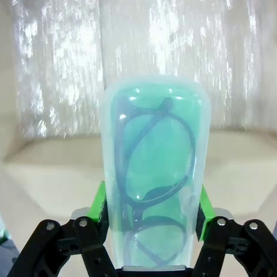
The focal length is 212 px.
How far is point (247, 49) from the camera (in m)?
0.24
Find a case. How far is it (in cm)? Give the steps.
Pixel: (154, 172)
Edge pixels: (105, 170), (203, 172)
Size in the image = sqrt((203 - 105)^2 + (172 - 170)^2) = 98 px
Actual size ≈ 6.0 cm
Distance from the camera = focal length * actual size / size in the image = 212 * 6.0 / 98 = 13.0 cm
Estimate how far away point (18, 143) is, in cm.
26.2
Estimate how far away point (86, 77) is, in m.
0.27
